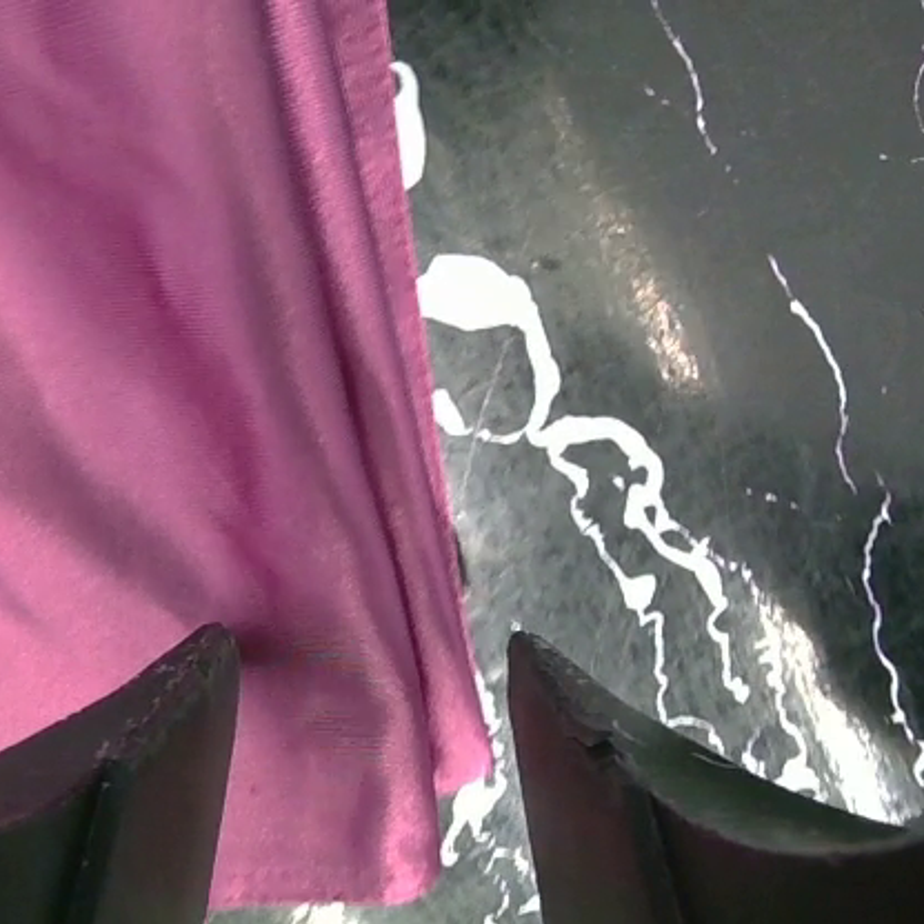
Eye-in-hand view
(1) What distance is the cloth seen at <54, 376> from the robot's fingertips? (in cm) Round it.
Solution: 7
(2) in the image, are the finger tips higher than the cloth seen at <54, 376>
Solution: no
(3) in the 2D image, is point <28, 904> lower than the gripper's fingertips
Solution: yes
